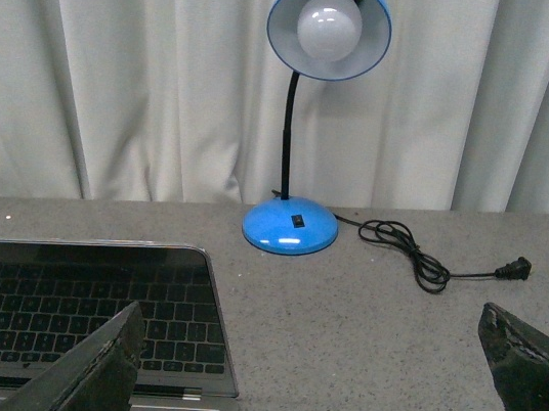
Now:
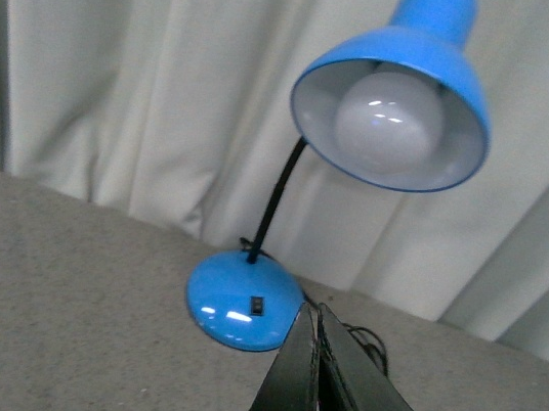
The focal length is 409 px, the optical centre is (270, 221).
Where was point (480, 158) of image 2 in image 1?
[388, 23]
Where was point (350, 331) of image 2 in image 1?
[378, 226]
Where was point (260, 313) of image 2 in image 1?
[302, 224]
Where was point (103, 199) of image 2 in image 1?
[162, 195]
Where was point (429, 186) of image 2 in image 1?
[372, 61]
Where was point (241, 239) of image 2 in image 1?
[273, 192]
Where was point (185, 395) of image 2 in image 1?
[264, 285]
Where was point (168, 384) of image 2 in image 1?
[250, 283]
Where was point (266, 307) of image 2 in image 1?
[306, 219]
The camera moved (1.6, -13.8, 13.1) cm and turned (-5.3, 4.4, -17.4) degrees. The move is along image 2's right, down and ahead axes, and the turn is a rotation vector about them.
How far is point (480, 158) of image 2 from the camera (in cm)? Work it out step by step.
In image 1: (388, 23)
Lens distortion: small
Without the rotation = (388, 23) rotated by (5.3, -4.4, 17.4) degrees = (420, 22)
Disparity in y = 22 - 158 = -136 px
Pixels from centre = 22 - 221 = -199 px
Depth = (focal length × move down - pixels from centre × move ahead) / disparity = (409 × (-13.8) - (-199) × 13.1) / (-136) = (-5644.2 - (-2606.9)) / (-136) = -3037.3 / (-136) = 22.3 cm
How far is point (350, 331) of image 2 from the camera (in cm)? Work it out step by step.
In image 1: (378, 226)
Lens distortion: small
Without the rotation = (378, 226) rotated by (5.3, -4.4, 17.4) degrees = (345, 216)
Disparity in y = 216 - 331 = -115 px
Pixels from centre = 216 - 221 = -5 px
Depth = (focal length × move down - pixels from centre × move ahead) / disparity = (409 × (-13.8) - (-5) × 13.1) / (-115) = (-5644.2 - (-65.5)) / (-115) = -5578.7 / (-115) = 48.5 cm
